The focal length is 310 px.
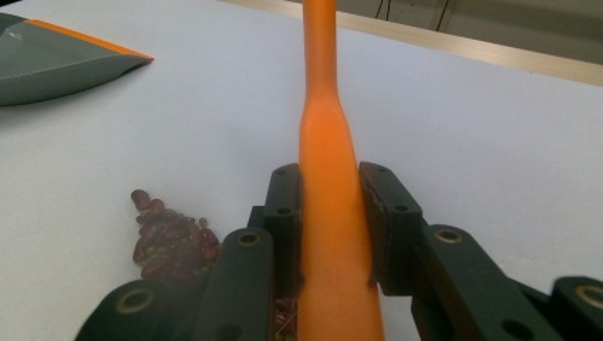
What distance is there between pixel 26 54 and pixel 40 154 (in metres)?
0.16

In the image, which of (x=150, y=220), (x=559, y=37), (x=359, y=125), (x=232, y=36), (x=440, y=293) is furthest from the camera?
(x=559, y=37)

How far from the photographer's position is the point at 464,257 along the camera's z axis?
0.06 meters

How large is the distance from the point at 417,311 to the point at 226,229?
0.12 metres

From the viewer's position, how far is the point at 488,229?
0.574ft

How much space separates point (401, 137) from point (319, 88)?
0.14m

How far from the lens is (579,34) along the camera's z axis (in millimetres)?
1071

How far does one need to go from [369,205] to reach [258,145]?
14.2cm

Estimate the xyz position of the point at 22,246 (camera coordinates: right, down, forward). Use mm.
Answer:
(-147, 41, 162)

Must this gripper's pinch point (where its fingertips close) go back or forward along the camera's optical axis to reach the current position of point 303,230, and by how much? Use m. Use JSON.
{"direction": "back", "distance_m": 0.026}

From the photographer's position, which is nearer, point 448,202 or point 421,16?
point 448,202

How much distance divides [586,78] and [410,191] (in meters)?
0.28

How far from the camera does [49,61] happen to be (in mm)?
287

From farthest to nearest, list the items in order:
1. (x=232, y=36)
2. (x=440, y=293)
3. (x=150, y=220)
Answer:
(x=232, y=36) > (x=150, y=220) > (x=440, y=293)

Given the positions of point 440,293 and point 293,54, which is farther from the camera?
point 293,54

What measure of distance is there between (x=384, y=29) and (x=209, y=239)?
36.4cm

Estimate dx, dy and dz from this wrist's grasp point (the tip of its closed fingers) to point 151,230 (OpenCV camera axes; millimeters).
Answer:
(-91, 27, 57)

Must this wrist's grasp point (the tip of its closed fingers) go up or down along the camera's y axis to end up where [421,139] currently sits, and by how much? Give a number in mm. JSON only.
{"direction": "up", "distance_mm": 28}

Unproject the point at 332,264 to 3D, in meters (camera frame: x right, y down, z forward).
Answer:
(0.008, 0.024, 0.078)

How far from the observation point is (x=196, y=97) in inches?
10.15

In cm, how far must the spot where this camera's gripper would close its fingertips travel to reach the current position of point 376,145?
12.0

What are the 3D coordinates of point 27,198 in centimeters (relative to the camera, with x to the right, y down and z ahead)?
(-16.4, 1.7, 18.4)

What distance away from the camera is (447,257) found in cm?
6.1

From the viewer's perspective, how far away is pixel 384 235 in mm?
76

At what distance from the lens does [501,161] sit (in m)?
0.21

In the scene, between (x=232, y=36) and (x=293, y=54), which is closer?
(x=293, y=54)

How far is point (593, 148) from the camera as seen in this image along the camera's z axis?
22.3cm
